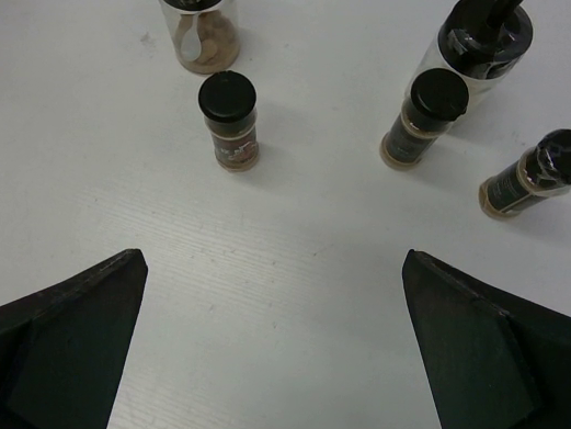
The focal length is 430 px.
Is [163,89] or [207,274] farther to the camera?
[163,89]

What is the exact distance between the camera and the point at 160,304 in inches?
14.11

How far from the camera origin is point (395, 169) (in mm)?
395

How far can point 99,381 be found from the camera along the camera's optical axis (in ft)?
0.368

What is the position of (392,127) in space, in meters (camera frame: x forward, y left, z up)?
(0.360, -0.089, 0.072)

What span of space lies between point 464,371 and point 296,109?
33.6cm

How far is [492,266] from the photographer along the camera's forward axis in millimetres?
377

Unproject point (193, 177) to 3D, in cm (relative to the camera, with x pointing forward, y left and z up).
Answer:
(38.8, 8.3, 3.4)

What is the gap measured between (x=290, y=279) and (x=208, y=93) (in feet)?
0.545

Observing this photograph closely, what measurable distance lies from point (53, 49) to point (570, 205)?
514 millimetres

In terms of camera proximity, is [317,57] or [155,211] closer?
[155,211]

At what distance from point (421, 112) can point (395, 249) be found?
12.6 cm

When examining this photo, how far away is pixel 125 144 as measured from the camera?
1.291 ft

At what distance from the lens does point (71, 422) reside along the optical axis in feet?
0.322

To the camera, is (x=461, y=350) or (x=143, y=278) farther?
(x=143, y=278)

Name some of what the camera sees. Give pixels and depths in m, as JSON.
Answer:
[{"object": "knob-topped jar", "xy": [196, 2], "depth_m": 0.327}, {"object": "small black-capped jar", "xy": [228, 123], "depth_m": 0.296}]

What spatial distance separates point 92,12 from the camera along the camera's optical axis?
1.405 ft

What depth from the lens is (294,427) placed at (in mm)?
339
